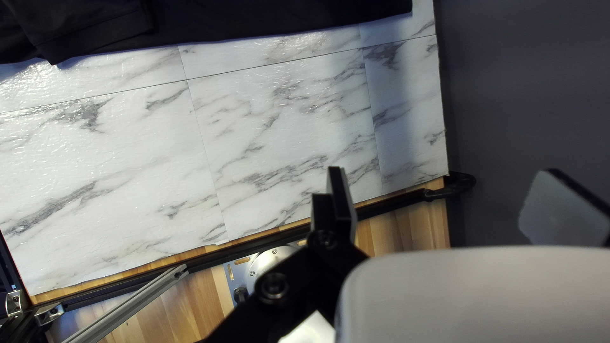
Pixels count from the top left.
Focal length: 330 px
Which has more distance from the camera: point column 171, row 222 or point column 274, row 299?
Point column 171, row 222
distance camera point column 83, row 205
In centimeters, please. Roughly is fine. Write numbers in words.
Fifty-one centimetres
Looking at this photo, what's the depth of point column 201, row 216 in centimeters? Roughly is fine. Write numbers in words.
Fifty-six centimetres
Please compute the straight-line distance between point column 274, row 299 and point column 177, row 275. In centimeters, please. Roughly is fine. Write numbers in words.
Fifty centimetres
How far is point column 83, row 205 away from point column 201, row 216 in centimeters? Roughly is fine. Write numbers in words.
Seventeen centimetres
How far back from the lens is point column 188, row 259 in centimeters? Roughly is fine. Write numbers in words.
Fifty-six centimetres
